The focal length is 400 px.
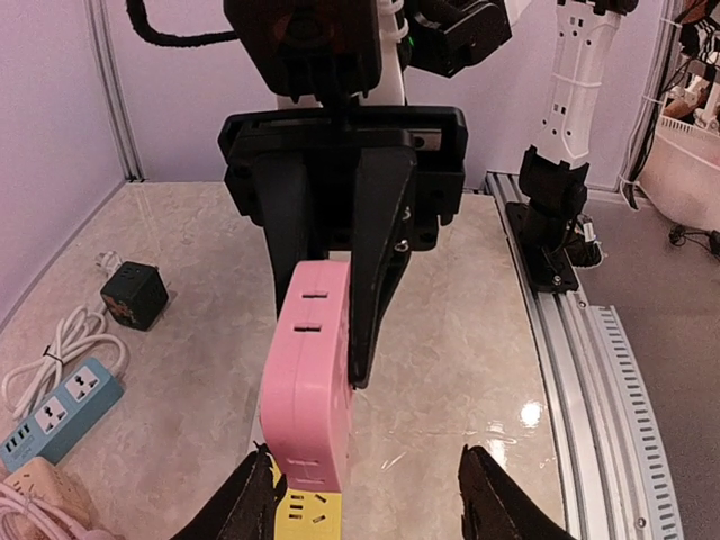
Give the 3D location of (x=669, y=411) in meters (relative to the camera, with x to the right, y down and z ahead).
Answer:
(0.343, 0.156, 0.329)

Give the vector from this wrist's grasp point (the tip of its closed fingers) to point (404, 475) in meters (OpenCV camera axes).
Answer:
(0.036, 0.123, 0.213)

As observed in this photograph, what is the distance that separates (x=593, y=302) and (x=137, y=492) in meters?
0.555

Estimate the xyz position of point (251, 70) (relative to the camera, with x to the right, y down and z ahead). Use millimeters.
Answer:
(-192, -351, 619)

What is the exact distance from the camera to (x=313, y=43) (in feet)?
0.300

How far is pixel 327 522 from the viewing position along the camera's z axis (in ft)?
0.662

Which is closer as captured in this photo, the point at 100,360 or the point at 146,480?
the point at 146,480

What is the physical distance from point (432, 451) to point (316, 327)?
27.7 centimetres

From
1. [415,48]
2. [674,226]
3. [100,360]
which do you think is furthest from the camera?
[674,226]

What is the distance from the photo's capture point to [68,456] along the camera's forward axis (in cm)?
29.1

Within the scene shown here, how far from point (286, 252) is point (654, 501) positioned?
39.7 centimetres

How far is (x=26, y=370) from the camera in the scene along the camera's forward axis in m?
0.350

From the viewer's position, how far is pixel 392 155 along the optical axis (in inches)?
5.19

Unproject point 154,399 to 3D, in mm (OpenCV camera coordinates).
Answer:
(-210, 131, 353)

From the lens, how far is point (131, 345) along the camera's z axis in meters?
0.403

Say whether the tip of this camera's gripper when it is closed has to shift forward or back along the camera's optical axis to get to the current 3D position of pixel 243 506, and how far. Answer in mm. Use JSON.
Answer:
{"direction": "back", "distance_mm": 24}

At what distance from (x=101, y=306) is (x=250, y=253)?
218mm

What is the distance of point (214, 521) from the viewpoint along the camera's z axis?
0.201ft

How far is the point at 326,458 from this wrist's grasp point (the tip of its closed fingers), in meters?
0.012

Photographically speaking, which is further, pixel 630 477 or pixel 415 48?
pixel 630 477

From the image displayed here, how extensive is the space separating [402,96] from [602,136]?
66.9cm

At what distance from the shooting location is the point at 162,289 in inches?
17.22

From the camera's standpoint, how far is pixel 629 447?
30.6 cm

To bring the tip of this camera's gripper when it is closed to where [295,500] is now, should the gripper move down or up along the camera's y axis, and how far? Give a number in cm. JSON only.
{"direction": "down", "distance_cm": 8.8}

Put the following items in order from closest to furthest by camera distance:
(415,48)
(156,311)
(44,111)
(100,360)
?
(415,48) → (100,360) → (156,311) → (44,111)

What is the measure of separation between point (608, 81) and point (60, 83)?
0.959 meters

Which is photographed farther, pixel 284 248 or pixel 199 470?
pixel 199 470
